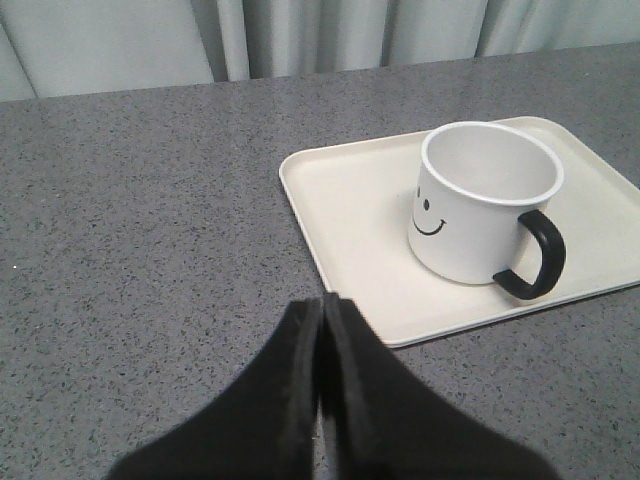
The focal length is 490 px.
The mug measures 85 millimetres across.
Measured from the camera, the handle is 293 millimetres away.
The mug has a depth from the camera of 371 millimetres.
